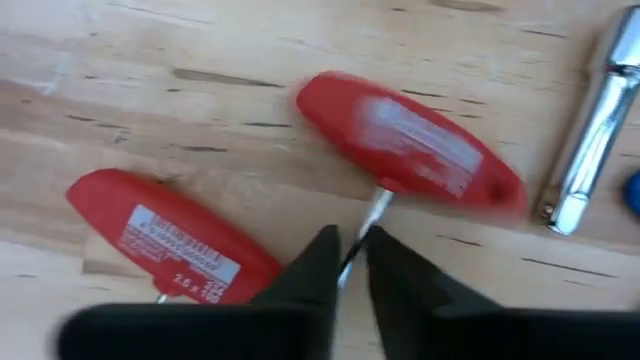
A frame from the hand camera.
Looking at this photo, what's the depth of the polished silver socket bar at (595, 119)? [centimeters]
9.1cm

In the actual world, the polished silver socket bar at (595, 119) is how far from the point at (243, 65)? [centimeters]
10.2cm

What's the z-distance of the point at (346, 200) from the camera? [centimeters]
9.6cm

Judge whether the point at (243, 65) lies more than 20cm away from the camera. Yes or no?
no

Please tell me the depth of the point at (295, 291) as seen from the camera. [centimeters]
6.2cm

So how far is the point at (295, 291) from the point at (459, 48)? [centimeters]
8.3cm

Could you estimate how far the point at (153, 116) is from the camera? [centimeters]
9.1cm

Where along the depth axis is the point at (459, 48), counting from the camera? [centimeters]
9.5cm

